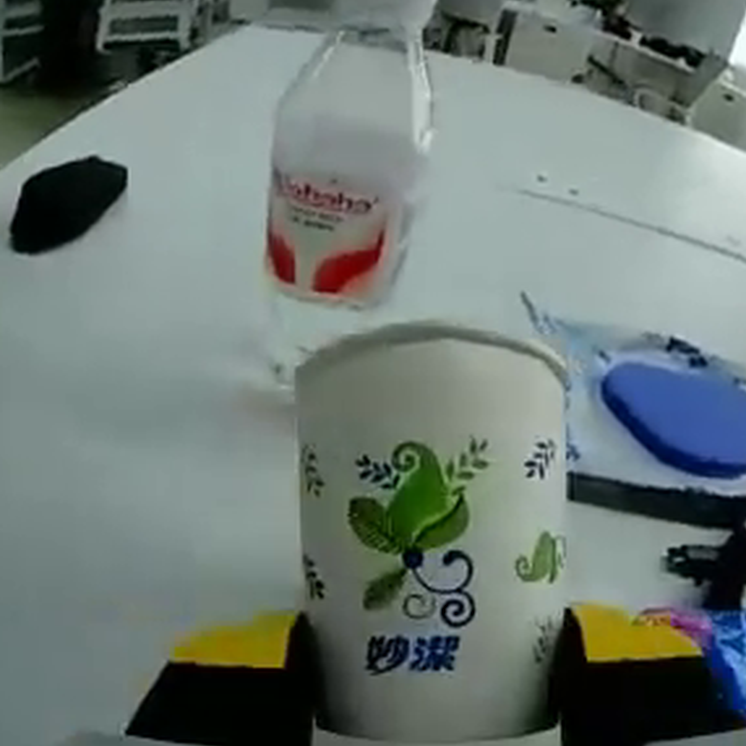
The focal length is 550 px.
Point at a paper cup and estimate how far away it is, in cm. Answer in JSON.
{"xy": [429, 421], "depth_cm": 9.8}
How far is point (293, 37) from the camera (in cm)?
80.3
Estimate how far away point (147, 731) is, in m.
0.062
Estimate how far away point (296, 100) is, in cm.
15.3
